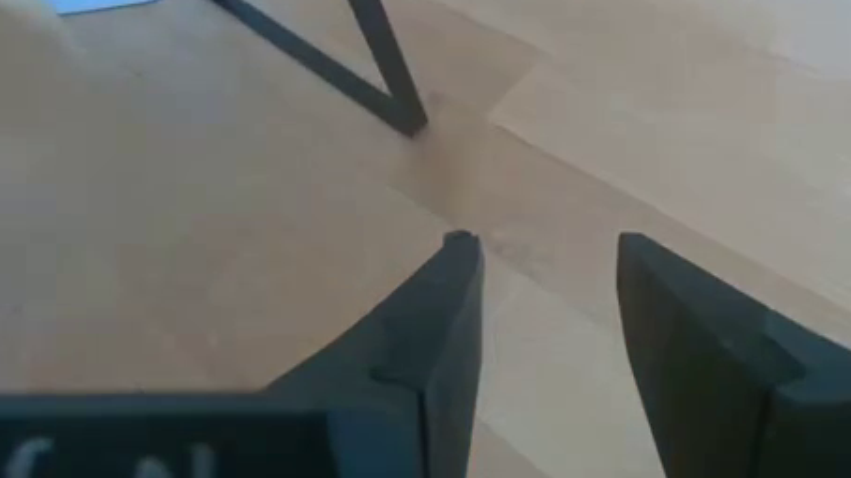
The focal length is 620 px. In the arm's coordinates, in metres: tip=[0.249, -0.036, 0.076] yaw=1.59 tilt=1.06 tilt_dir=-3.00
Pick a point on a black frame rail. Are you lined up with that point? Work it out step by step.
Black frame rail: at (396, 105)
Where the gripper would land if lowered vertically: (604, 421)
Error right in the picture ~ -0.071 m
Error up in the picture ~ 0.120 m
Picture right, in the arm's axes = (cos(yaw), sin(yaw)) = (cos(1.59), sin(1.59)) = (-0.019, 1.000)
Picture up, in the arm's axes = (-sin(yaw), cos(yaw)) = (-1.000, -0.019)
Move = error right * picture right + error up * picture up = -0.071 * (-0.019, 1.000) + 0.120 * (-1.000, -0.019) = (-0.119, -0.073) m
Target = tip + move = (0.249, -0.036) + (-0.119, -0.073) = (0.130, -0.109) m
Length of the move = sqrt((-0.119)**2 + (-0.073)**2) = 0.140 m
Lined up (within 0.02 m)? 0.140 >= 0.02, so no
